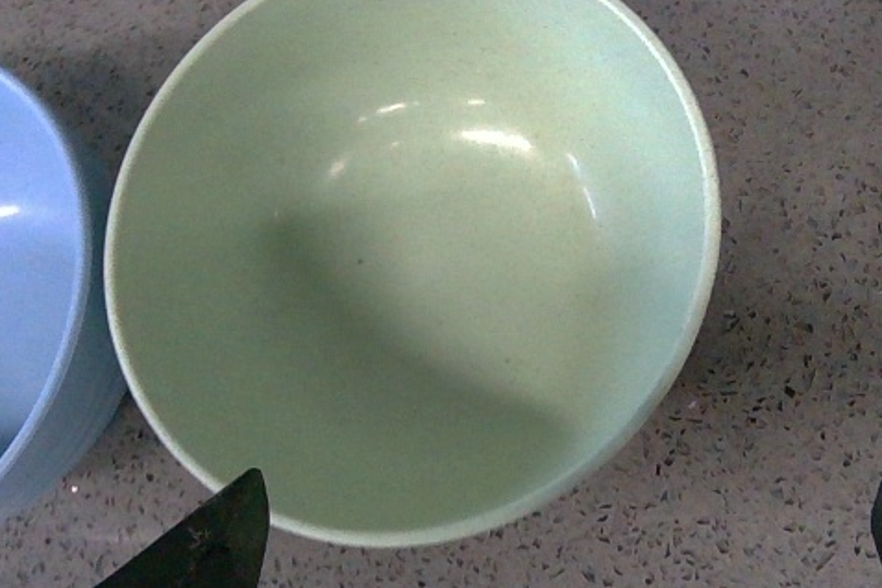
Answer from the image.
Operator: From which side should air be blown at the blue bowl at (13,385) to move it toward the photo's middle, left or right?
Robot: Left
Operator: Would you need to subtract from the blue bowl at (13,385)'s x-coordinate to reach the centre's x?
Robot: No
